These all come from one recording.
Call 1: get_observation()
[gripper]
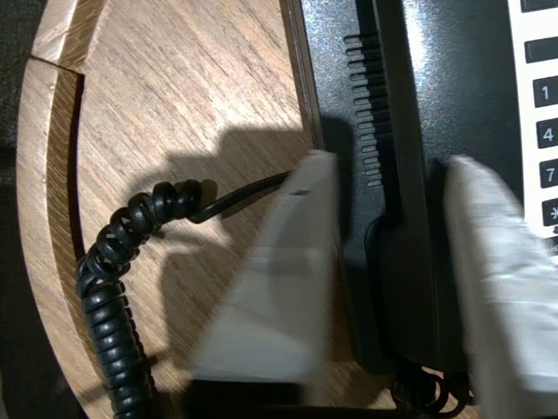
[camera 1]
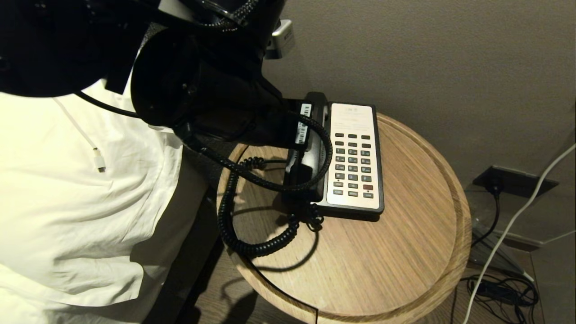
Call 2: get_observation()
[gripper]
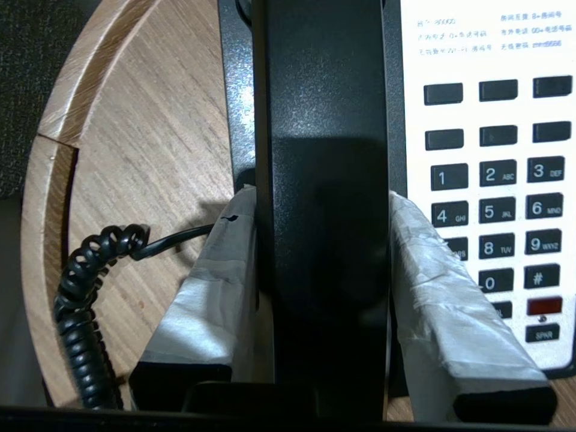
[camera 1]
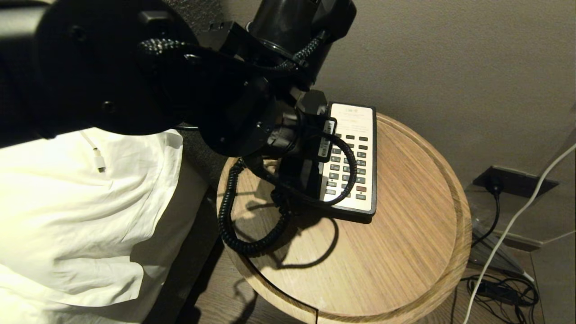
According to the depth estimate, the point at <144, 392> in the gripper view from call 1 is twenty-one centimetres from the camera.
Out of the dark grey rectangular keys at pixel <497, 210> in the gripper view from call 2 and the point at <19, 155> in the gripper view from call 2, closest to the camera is the dark grey rectangular keys at pixel <497, 210> in the gripper view from call 2.
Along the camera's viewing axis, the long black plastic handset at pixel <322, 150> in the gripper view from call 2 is twelve centimetres out.
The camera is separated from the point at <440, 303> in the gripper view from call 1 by fifteen centimetres.
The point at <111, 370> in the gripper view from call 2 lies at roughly twenty centimetres from the camera.
